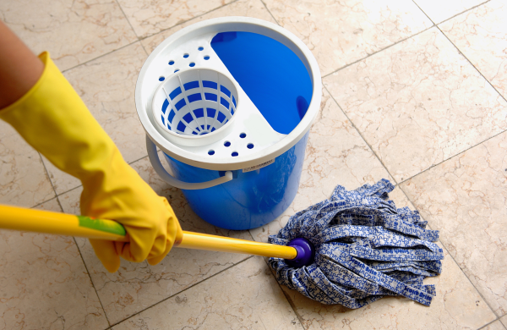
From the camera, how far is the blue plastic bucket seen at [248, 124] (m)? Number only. 0.908
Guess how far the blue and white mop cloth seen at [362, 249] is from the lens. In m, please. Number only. 0.979
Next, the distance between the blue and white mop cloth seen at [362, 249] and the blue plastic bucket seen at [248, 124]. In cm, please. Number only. 28.4
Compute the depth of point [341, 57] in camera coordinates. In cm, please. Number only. 128.3
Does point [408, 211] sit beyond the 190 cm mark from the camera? No
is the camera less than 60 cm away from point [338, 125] No
